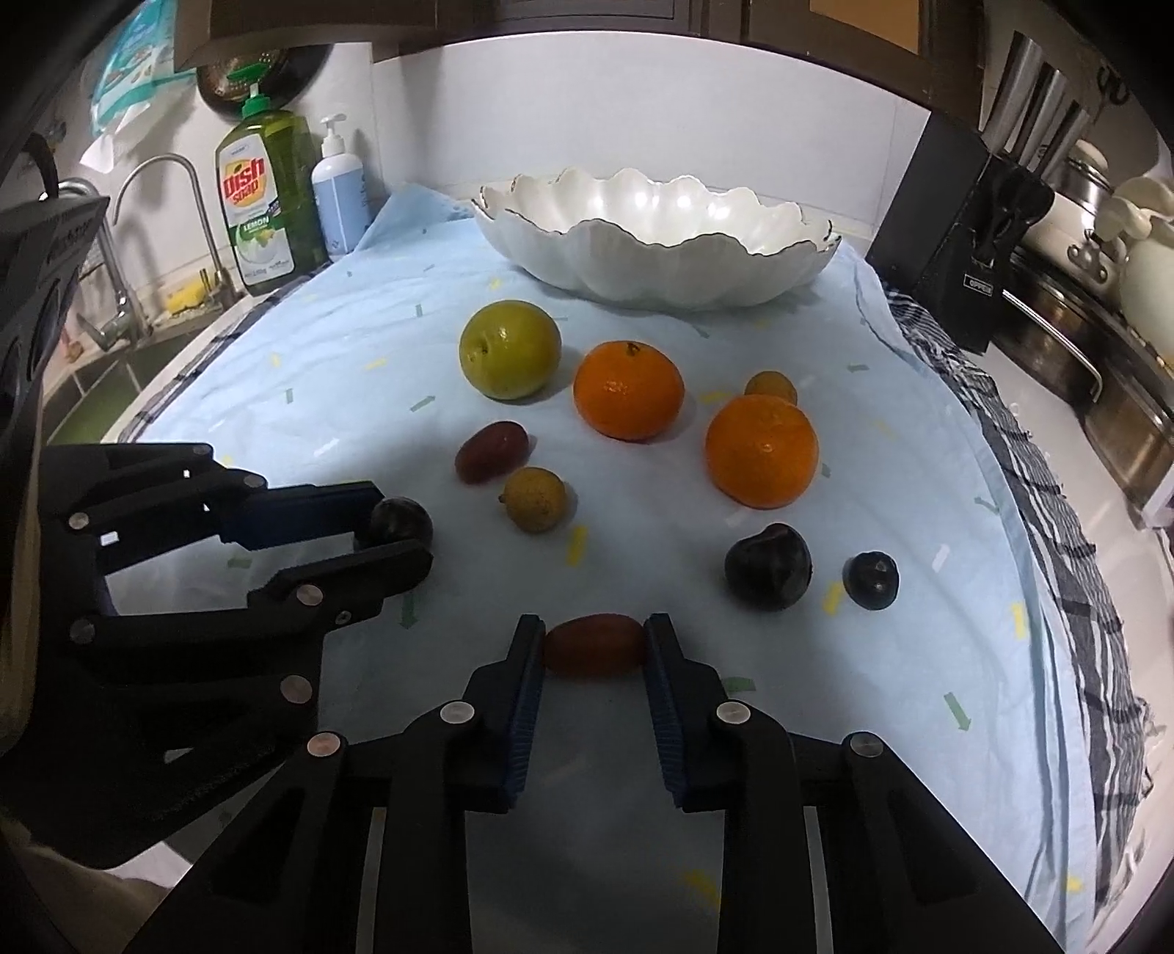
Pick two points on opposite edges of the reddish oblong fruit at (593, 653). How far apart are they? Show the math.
Real size ~ 1.8 cm
Edge pixels: (591, 614), (596, 680)
Apparent size = sqrt((596 - 591)**2 + (680 - 614)**2) = 66 px
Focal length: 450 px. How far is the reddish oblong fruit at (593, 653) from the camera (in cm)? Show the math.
Depth = focal length * real size / apparent size = 450 * 1.8 / 66 = 12.3 cm
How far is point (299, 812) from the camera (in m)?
0.050
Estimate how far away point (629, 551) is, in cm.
15.1
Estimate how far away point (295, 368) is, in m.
0.236
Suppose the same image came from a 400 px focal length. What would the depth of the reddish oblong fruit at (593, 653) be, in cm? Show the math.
Depth = focal length * real size / apparent size = 400 * 1.8 / 66 = 10.9 cm
